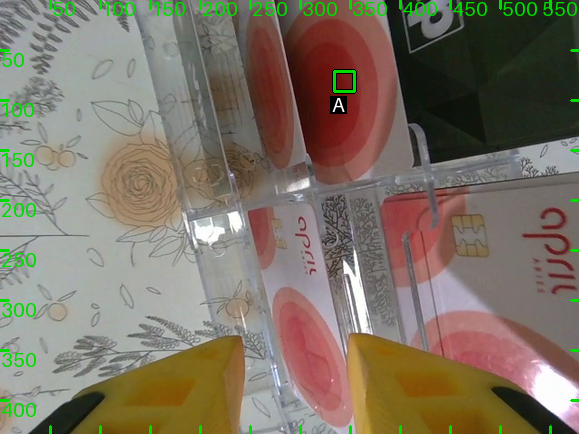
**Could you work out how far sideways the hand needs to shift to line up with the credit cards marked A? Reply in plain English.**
About 0.5 inches right.

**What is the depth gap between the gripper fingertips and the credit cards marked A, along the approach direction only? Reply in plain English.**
The credit cards marked A is 1.4 inches ahead.

